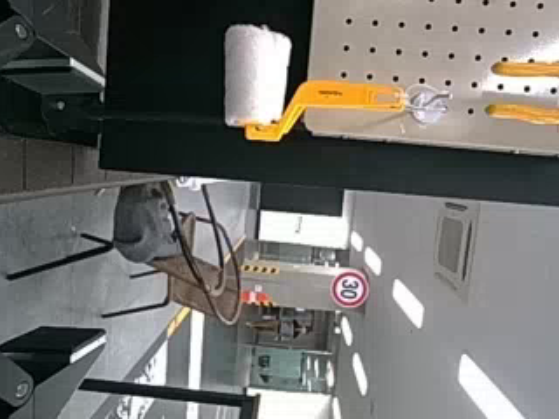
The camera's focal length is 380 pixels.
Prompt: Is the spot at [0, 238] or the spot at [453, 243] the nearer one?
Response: the spot at [0, 238]

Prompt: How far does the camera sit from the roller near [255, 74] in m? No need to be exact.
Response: 0.3m

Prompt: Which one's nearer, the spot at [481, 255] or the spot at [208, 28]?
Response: the spot at [208, 28]

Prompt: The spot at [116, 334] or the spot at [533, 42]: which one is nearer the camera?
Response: the spot at [533, 42]

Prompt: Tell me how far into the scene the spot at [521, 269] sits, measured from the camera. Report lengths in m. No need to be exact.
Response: 2.0m

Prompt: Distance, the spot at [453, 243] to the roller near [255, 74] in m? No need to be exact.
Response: 2.8m

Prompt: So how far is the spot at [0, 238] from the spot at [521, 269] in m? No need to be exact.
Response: 2.4m

